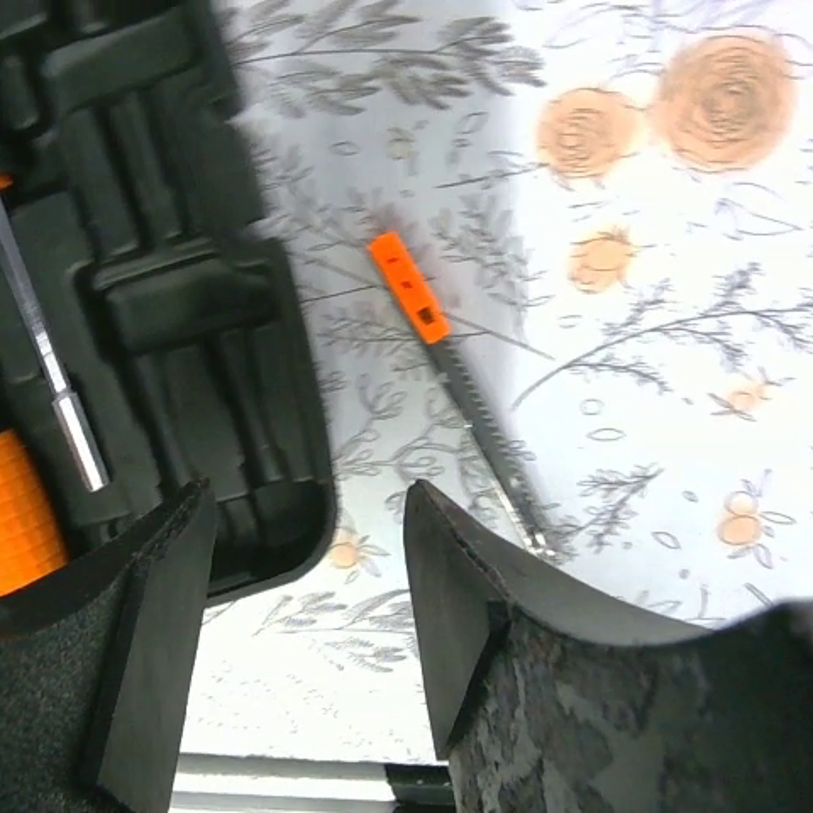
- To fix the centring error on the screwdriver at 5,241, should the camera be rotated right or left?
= left
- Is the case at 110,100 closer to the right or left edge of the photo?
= left
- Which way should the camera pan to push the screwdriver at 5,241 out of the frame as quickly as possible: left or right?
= right
